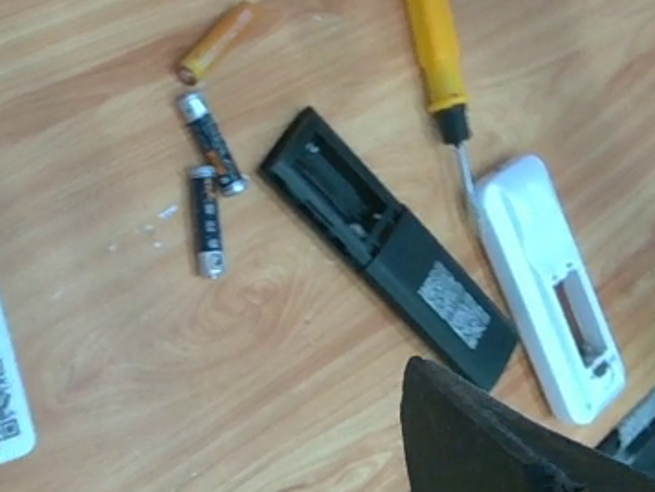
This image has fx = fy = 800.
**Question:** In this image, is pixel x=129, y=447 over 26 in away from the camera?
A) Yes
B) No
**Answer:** B)

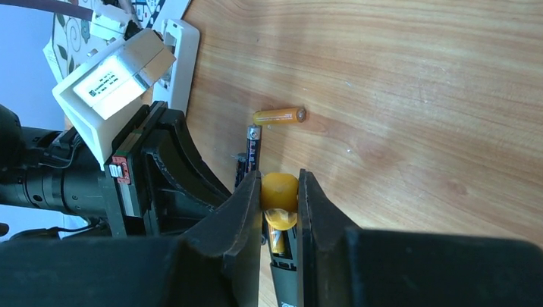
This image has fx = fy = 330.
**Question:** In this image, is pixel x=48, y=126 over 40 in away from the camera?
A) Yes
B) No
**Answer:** B)

